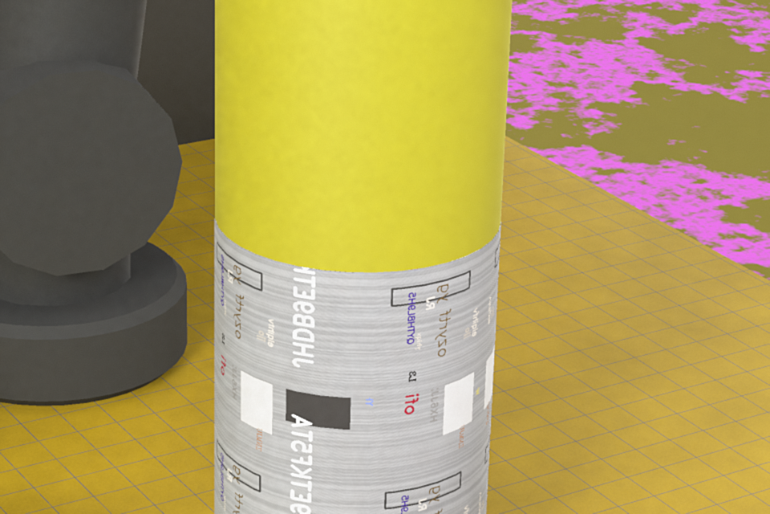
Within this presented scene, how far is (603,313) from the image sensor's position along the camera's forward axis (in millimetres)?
1048

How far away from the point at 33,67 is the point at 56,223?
0.202ft

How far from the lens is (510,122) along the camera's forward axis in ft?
11.140

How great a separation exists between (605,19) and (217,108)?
3193mm

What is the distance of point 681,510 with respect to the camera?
34.92 inches

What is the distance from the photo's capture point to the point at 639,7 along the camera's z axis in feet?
12.872

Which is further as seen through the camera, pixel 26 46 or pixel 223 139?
pixel 26 46

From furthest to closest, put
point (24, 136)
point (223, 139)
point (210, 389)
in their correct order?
point (210, 389) > point (24, 136) > point (223, 139)

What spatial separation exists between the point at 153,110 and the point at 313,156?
0.252 metres

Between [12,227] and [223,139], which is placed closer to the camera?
[223,139]

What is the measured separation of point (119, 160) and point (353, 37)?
0.278 m

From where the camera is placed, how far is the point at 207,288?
41.76 inches

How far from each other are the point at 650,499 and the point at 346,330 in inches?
9.16

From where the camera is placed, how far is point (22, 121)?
35.63 inches

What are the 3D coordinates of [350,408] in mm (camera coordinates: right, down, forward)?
(-10, 45, 711)

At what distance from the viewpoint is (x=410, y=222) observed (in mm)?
691

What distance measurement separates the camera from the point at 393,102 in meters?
0.674

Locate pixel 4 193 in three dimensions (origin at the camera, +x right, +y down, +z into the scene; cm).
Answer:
(-14.6, -2.4, 91.3)

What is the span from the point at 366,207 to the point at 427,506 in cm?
10.3

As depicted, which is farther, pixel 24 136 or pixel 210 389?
pixel 210 389

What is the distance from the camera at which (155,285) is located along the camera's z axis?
976 millimetres

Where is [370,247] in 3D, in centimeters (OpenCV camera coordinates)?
(-0.4, -0.3, 69.1)

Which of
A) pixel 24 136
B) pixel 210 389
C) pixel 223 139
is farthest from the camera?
pixel 210 389
